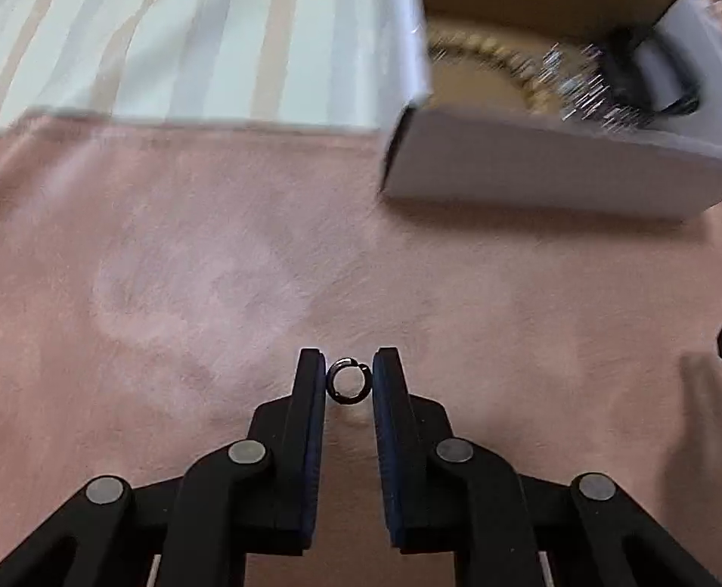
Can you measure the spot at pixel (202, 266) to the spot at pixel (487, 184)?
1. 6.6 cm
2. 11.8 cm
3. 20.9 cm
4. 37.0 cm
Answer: 2.
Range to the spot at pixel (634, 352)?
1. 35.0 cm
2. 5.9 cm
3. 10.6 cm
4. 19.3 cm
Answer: 4.
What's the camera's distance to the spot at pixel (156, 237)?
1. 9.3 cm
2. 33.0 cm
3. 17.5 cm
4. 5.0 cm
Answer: 3.
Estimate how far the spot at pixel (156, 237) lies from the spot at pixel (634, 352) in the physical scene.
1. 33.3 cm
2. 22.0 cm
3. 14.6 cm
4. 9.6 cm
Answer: 2.
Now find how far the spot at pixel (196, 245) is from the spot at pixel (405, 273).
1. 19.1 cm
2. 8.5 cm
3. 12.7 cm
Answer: 2.
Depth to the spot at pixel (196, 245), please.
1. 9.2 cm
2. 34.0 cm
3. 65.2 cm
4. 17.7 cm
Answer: 4.
